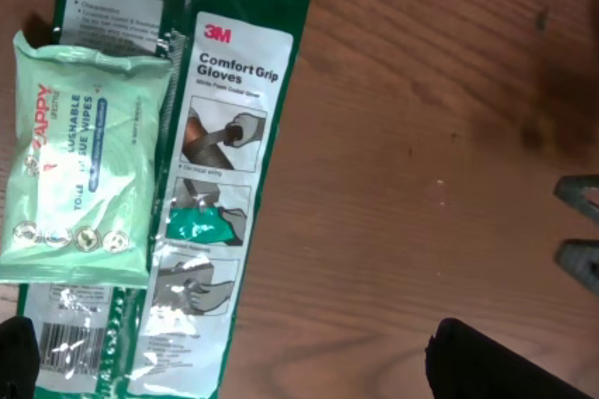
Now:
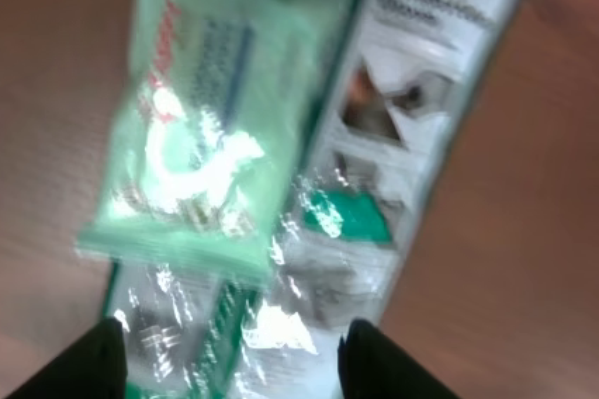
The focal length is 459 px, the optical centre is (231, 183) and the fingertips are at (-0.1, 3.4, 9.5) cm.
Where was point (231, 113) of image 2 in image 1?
[98, 159]
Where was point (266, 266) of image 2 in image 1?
[144, 271]
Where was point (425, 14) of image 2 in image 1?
[232, 75]
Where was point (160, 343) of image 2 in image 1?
[67, 349]
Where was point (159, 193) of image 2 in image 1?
[50, 225]
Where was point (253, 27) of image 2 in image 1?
[106, 97]
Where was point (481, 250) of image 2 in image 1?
[306, 236]
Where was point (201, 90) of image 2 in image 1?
[73, 145]
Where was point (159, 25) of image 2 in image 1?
[35, 103]
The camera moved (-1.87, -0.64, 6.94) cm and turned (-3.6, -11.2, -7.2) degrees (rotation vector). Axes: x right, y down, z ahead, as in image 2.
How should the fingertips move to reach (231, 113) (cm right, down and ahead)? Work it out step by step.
In image 1: (98, 159)
Lens distortion: small
Without the rotation = (98, 159) rotated by (3.6, 11.2, 7.2) degrees = (196, 121)
Disparity in x = 196 - 231 = -35 px
Pixels from centre = 196 - 231 = -35 px
Depth = (focal length × move right - pixels from centre × move ahead) / disparity = (459 × (-1.87) - (-35) × 6.94) / (-35) = (-858.33 - (-242.9)) / (-35) = -615.43 / (-35) = 17.6 cm
Right of the camera = (x - centre x) × depth / focal length = (231 - 231) × 17.6 / 459 = 0.0 cm
Down from the camera = (y - centre y) × depth / focal length = (113 - 183) × 17.6 / 459 = -2.7 cm
Offset = (right, down, depth) - fingertips = (0.0, -2.7, 17.6) - (-0.1, 3.4, 9.5) = (0.1, -6.1, 8.1) cm
If I closed now, would that point be between the fingertips? no
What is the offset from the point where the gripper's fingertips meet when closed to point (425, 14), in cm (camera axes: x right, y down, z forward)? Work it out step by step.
In image 1: (232, 75)
Lens distortion: small
Without the rotation = (232, 75) rotated by (3.6, 11.2, 7.2) degrees = (340, 48)
Disparity in x = 340 - 425 = -85 px
Pixels from centre = 340 - 231 = 109 px
Depth = (focal length × move right - pixels from centre × move ahead) / disparity = (459 × (-1.87) - 109 × 6.94) / (-85) = (-858.33 - 756.46) / (-85) = -1614.79 / (-85) = 19.0 cm
Right of the camera = (x - centre x) × depth / focal length = (425 - 231) × 19.0 / 459 = 8.0 cm
Down from the camera = (y - centre y) × depth / focal length = (14 - 183) × 19.0 / 459 = -7.0 cm
Offset = (right, down, depth) - fingertips = (8.0, -7.0, 19.0) - (-0.1, 3.4, 9.5) = (8.1, -10.4, 9.5) cm
If I closed now, would that point be between the fingertips? no
